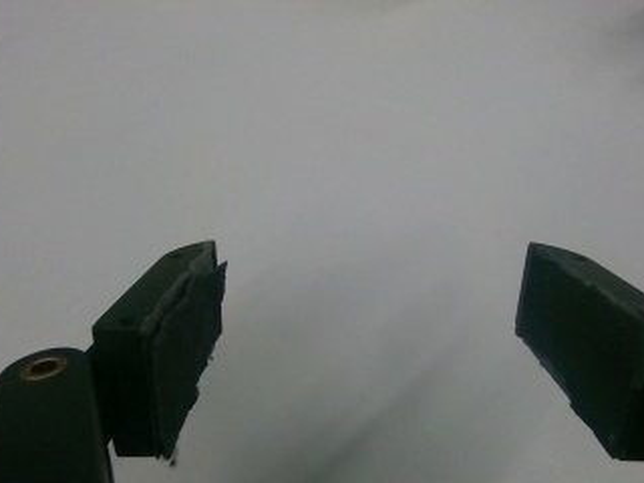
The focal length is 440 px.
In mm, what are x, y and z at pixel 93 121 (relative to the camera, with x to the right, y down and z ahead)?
(-125, -66, 241)

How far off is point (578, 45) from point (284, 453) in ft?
1.122

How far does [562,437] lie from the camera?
14.8 cm

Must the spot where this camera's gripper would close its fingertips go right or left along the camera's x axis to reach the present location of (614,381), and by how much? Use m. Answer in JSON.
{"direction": "right", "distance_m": 0.037}

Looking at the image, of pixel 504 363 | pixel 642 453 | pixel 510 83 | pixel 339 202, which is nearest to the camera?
pixel 642 453

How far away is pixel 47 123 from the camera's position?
23.9 centimetres

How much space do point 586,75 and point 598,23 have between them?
0.287ft

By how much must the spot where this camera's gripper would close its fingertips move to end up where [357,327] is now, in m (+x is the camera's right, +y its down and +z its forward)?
(0.002, 0.026, 0.058)

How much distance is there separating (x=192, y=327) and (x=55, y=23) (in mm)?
321

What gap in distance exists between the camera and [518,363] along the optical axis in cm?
16.4

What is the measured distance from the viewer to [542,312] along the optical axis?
9.1 cm

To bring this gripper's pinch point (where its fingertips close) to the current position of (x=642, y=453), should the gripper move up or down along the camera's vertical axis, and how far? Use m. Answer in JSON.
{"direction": "down", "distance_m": 0.028}

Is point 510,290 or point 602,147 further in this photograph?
point 602,147

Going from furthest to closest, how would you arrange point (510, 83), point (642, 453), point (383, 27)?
point (383, 27) > point (510, 83) > point (642, 453)

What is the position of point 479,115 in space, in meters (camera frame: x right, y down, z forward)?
(0.094, -0.075, 0.258)

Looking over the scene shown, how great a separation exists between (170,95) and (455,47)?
0.197 metres

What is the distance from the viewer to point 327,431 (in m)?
0.147

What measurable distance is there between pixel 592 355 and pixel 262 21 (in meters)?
0.315

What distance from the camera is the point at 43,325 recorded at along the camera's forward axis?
6.58 inches

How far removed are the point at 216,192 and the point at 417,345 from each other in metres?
0.118

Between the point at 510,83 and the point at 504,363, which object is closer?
the point at 504,363

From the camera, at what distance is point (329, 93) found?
0.870 feet

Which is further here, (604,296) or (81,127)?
(81,127)

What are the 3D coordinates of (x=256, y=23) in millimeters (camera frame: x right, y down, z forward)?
(-47, -158, 316)

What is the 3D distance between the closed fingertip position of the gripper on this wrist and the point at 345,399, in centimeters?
6.3

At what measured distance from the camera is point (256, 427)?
0.482 feet

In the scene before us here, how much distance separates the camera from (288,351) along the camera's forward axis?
16.4cm
